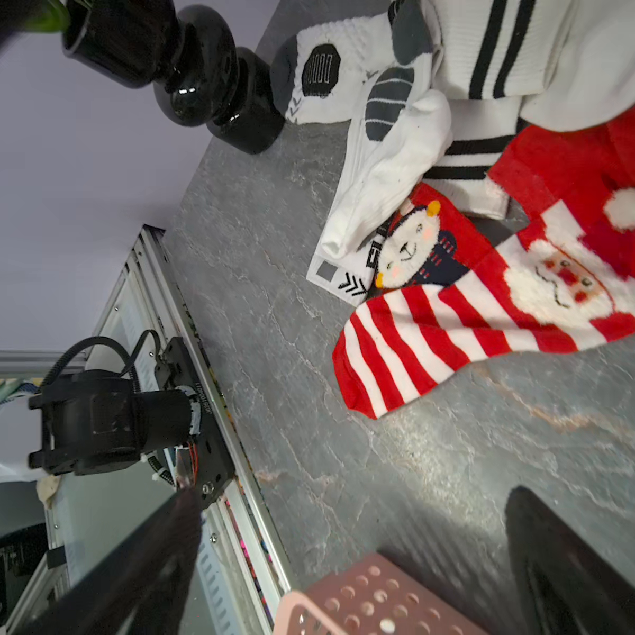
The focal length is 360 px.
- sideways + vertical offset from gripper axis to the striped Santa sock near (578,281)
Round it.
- Move the gripper 0.13 meters right and 0.01 meters up.
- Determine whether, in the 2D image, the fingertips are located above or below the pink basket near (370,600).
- In the 2D image, the fingertips are above the pink basket near (370,600).
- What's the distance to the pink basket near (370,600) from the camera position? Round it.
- About 0.22 meters.
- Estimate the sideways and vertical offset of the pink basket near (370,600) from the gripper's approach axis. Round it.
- Aligning the claw with the pink basket near (370,600) in the gripper frame takes 0.01 meters right and 0.16 meters down.
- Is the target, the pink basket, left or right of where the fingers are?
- It's right for the pink basket.
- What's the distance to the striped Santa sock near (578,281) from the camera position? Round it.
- It's 0.20 meters away.
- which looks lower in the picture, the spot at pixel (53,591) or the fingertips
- The spot at pixel (53,591) is lower in the picture.
